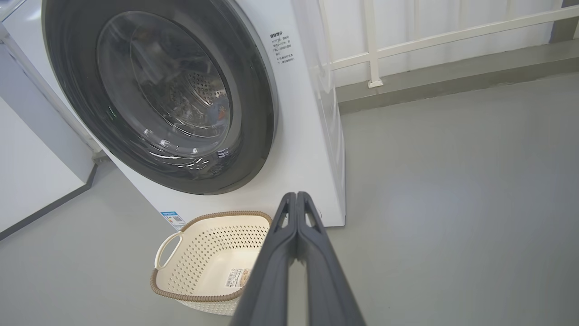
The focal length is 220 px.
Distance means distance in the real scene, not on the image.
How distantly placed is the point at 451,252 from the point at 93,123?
818 millimetres

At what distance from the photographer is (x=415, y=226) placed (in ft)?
1.783

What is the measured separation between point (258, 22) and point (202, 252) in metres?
0.582

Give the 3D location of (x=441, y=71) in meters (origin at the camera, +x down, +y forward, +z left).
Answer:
(-0.442, 1.049, -0.739)

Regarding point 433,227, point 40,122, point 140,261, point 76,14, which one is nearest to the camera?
point 76,14

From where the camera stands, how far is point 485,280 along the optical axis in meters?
0.409

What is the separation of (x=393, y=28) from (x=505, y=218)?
35.48 inches

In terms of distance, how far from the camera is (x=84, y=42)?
38.5 centimetres

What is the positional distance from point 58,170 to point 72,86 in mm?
1382

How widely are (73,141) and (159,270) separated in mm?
1566

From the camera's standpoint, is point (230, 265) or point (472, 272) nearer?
point (472, 272)

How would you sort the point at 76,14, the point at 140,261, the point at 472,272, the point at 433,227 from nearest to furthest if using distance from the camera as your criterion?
the point at 76,14, the point at 472,272, the point at 433,227, the point at 140,261

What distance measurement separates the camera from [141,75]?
0.478m

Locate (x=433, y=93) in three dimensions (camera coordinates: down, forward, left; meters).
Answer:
(-0.328, 1.026, -0.678)

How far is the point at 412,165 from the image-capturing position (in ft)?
2.341

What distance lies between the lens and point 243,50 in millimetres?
319

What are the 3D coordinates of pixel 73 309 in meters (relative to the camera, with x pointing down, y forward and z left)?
(0.452, 0.657, 0.665)

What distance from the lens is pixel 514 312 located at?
358 mm

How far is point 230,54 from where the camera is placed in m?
0.327

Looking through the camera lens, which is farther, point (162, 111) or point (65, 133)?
point (65, 133)

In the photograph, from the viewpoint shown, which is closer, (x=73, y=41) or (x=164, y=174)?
(x=73, y=41)

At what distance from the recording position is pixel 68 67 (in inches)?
15.88

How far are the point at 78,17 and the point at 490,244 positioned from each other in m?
0.884
